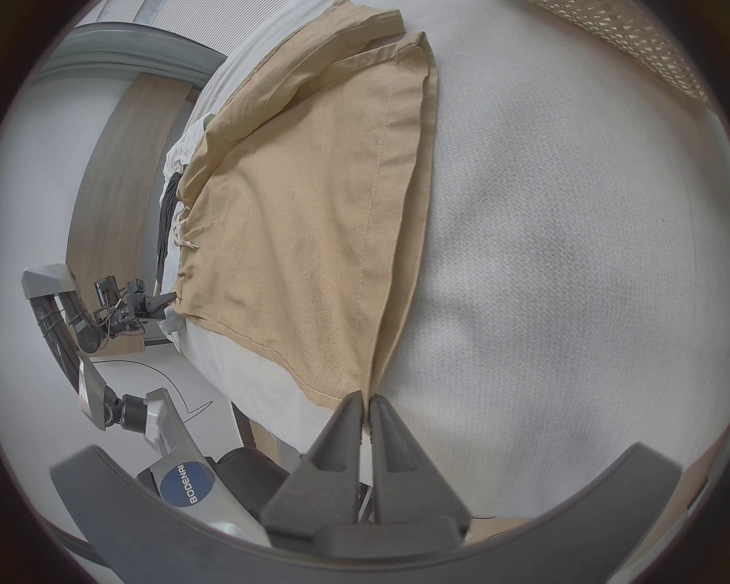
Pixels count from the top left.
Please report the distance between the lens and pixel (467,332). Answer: 8.1 centimetres
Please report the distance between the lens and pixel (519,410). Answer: 6.7 centimetres
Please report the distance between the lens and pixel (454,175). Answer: 7.8 centimetres
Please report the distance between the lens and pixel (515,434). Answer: 6.7 centimetres
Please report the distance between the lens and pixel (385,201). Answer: 9.2 centimetres
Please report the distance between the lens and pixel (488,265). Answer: 7.5 centimetres
